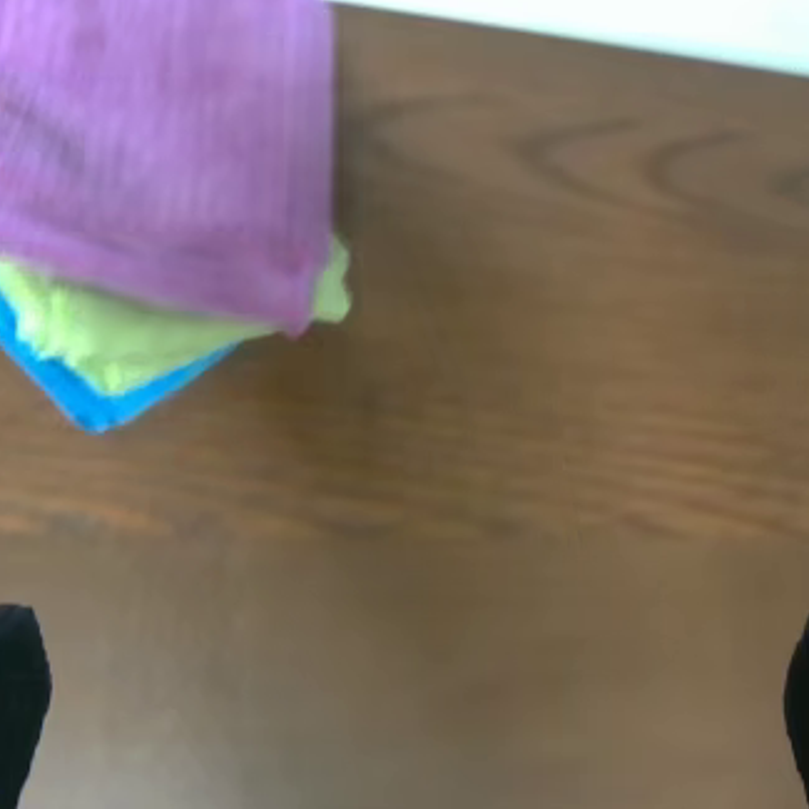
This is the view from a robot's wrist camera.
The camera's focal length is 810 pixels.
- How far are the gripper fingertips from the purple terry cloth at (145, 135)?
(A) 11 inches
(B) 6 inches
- A
